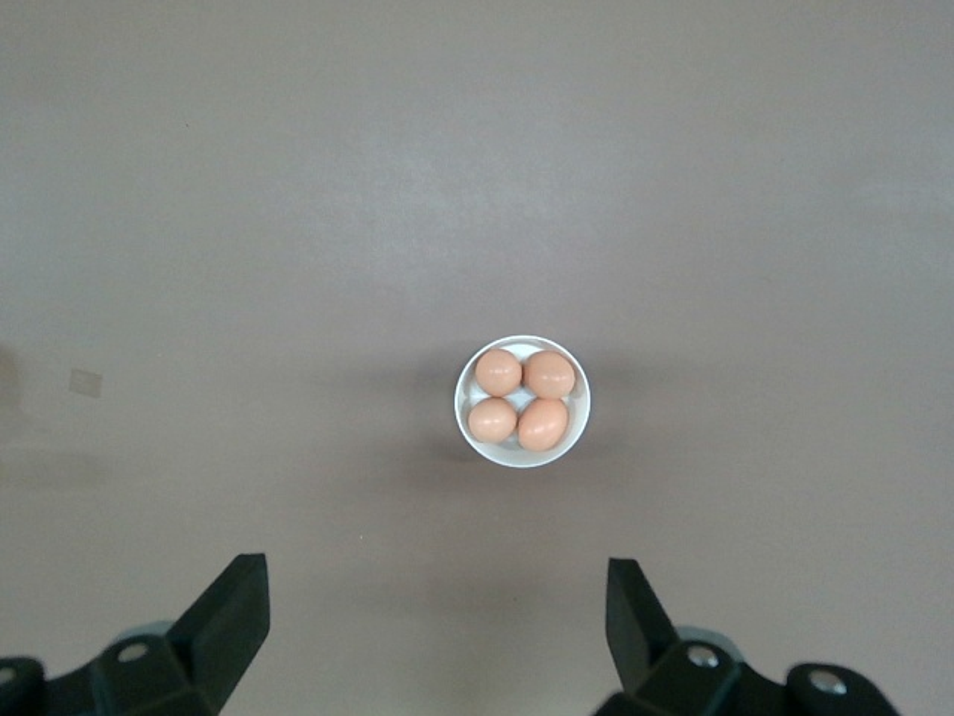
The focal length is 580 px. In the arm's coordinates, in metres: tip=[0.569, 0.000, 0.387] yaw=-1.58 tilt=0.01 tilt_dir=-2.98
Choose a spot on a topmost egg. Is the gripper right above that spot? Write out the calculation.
Topmost egg: pixel (498, 372)
Going straight down, the gripper lands at: (464, 379)
Offset right in the image ≈ 0.030 m
Offset up in the image ≈ 0.008 m
Image right, in the arm's axes = (cos(yaw), sin(yaw)) = (cos(-1.58), sin(-1.58)) = (-0.009, -1.000)
Image up, in the arm's axes = (-sin(yaw), cos(yaw)) = (1.000, -0.009)
Move = offset right × image right + offset up × image up = 0.030 × (-0.009, -1.000) + 0.008 × (1.000, -0.009) = (0.008, -0.030) m
New position = tip + move = (0.569, 0.000) + (0.008, -0.030) = (0.577, -0.030) m
Distance to move = √(0.008² + (-0.030)²) = 0.031 m
Lined up (within 0.02 m)? 0.031 ≥ 0.02, so no
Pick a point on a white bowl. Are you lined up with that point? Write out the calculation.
White bowl: pixel (504, 454)
Going straight down, the gripper lands at: (464, 379)
Offset right in the image ≈ 0.035 m
Offset up in the image ≈ -0.070 m
Image right, in the arm's axes = (cos(yaw), sin(yaw)) = (cos(-1.58), sin(-1.58)) = (-0.009, -1.000)
Image up, in the arm's axes = (-sin(yaw), cos(yaw)) = (1.000, -0.009)
Move = offset right × image right + offset up × image up = 0.035 × (-0.009, -1.000) + (-0.070) × (1.000, -0.009) = (-0.070, -0.034) m
New position = tip + move = (0.569, 0.000) + (-0.070, -0.034) = (0.499, -0.034) m
Distance to move = √((-0.070)² + (-0.034)²) = 0.078 m
Lined up (within 0.02 m)? 0.078 ≥ 0.02, so no
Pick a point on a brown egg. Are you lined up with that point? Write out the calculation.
Brown egg: pixel (541, 428)
Going straight down, the gripper lands at: (464, 379)
Offset right in the image ≈ 0.067 m
Offset up in the image ≈ -0.043 m
Image right, in the arm's axes = (cos(yaw), sin(yaw)) = (cos(-1.58), sin(-1.58)) = (-0.009, -1.000)
Image up, in the arm's axes = (-sin(yaw), cos(yaw)) = (1.000, -0.009)
Move = offset right × image right + offset up × image up = 0.067 × (-0.009, -1.000) + (-0.043) × (1.000, -0.009) = (-0.044, -0.067) m
New position = tip + move = (0.569, 0.000) + (-0.044, -0.067) = (0.525, -0.067) m
Distance to move = √((-0.044)² + (-0.067)²) = 0.080 m
Lined up (within 0.02 m)? 0.080 ≥ 0.02, so no
